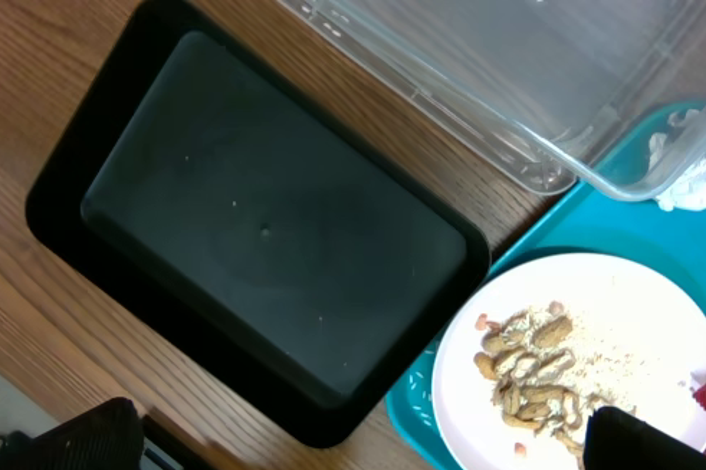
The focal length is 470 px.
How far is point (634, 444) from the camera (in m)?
0.079
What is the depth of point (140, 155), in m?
0.334
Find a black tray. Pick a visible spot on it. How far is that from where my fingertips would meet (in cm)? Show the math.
Where the fingertips would meet: at (360, 425), depth: about 9.5 cm
Black tray: at (217, 203), depth: about 33.4 cm
Ahead = object depth - fingertip depth = 33.4 - 9.5 = 23.9 cm
Right of the fingertips: about -10.5 cm
Down from the fingertips: about -7.4 cm
Distance = sqrt(ahead^2 + right^2 + down^2) = sqrt(23.9^2 + (-10.5)^2 + (-7.4)^2) = 27.1 cm
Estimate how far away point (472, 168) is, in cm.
31.5
